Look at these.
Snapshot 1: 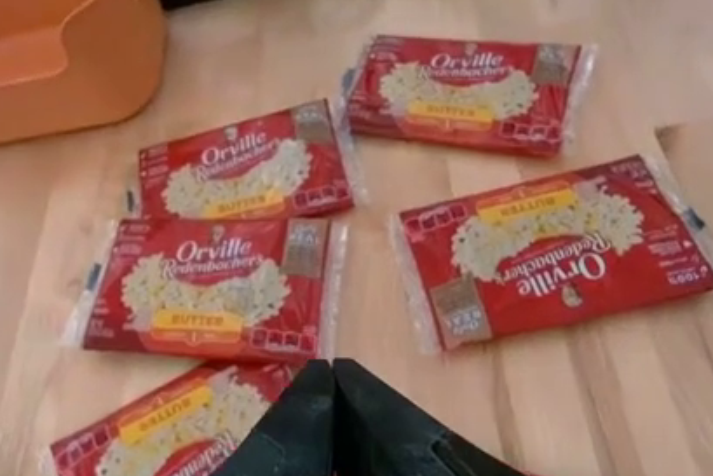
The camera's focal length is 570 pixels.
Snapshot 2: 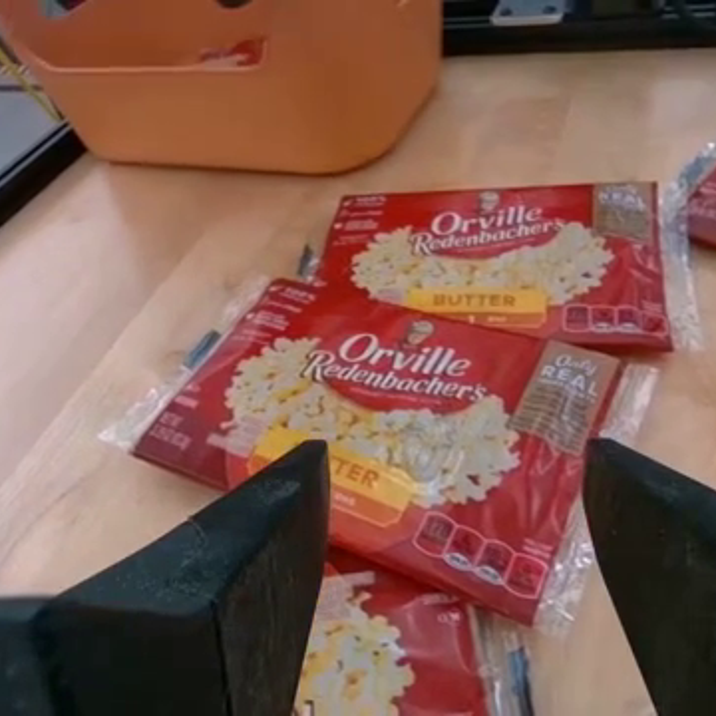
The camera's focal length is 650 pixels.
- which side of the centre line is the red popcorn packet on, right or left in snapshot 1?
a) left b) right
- b
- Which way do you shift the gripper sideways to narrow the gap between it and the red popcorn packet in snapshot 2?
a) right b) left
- a
